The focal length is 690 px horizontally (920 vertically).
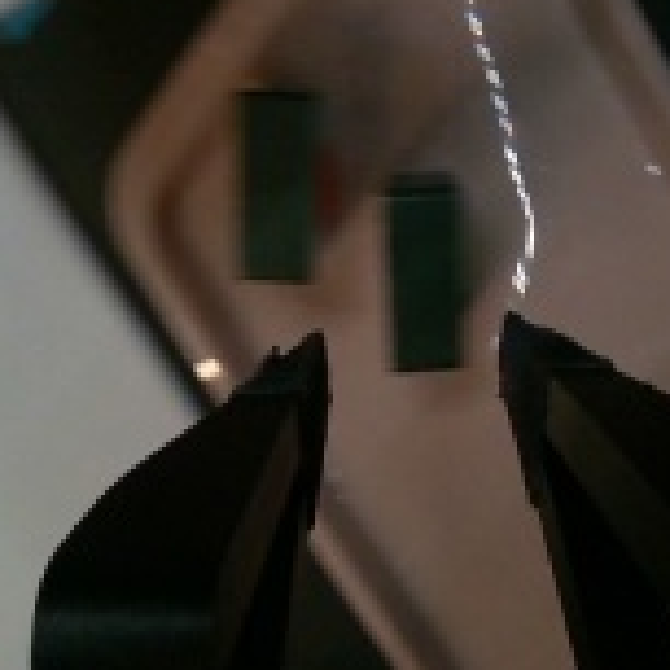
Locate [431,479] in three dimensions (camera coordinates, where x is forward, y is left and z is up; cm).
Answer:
(22.3, -3.1, -3.5)

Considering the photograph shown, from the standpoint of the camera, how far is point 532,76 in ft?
0.639

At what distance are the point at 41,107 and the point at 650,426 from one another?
186 mm

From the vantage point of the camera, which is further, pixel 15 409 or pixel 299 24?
pixel 15 409

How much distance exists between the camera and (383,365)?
0.709 ft

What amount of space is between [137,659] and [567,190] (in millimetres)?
166

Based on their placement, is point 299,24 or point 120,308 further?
point 120,308

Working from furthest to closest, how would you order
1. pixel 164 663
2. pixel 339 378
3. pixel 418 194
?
1. pixel 339 378
2. pixel 418 194
3. pixel 164 663

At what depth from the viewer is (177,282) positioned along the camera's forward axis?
213 mm

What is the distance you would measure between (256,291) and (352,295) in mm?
30

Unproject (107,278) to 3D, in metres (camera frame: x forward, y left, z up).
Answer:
(0.218, 0.071, 0.014)

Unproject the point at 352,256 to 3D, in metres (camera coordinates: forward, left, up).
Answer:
(0.210, -0.006, 0.018)

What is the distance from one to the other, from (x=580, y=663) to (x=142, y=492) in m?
0.071

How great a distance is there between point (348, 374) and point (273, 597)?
108mm

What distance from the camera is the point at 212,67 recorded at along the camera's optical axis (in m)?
0.197

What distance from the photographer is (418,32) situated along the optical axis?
19.5 centimetres

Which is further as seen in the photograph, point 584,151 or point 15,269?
point 15,269

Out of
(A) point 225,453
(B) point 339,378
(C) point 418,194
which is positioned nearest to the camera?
(A) point 225,453

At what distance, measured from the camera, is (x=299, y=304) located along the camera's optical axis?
8.43 inches

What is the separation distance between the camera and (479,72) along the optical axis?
0.196 meters

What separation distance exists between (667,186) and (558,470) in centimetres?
11.1

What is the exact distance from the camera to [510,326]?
0.134 metres

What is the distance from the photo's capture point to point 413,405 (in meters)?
0.218
